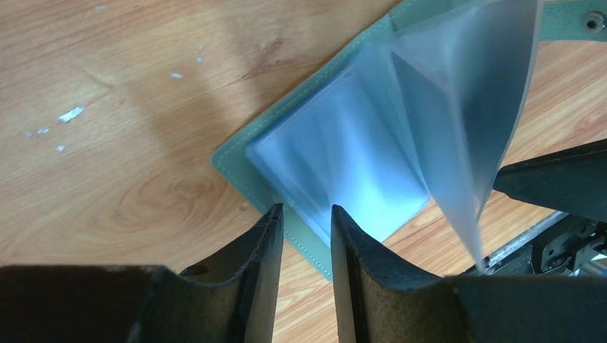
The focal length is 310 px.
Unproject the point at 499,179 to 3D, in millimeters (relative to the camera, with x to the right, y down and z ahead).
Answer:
(76, 2, 123)

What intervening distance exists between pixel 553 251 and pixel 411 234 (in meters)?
0.165

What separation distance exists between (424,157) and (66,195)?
0.157 meters

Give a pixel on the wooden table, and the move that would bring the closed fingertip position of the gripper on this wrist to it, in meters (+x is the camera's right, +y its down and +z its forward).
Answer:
(107, 179), offset (-0.078, -0.016, -0.029)

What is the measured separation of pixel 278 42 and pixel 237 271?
9.3 cm

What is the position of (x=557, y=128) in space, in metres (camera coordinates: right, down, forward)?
(0.180, -0.033, 0.221)

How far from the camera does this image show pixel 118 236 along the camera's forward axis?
0.131 m

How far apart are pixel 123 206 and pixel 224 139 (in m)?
0.049

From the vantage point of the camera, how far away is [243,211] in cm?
14.9

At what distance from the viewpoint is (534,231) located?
0.262 m

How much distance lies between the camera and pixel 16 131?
0.104 metres

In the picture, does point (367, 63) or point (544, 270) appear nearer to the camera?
point (367, 63)

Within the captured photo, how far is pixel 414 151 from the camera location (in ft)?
0.537

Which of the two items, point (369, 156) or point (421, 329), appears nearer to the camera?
point (421, 329)

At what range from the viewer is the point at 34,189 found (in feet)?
0.369

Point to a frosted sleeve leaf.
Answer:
[465,107]

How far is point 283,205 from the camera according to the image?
5.76 inches

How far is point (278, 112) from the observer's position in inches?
5.32

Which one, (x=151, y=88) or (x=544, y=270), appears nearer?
(x=151, y=88)
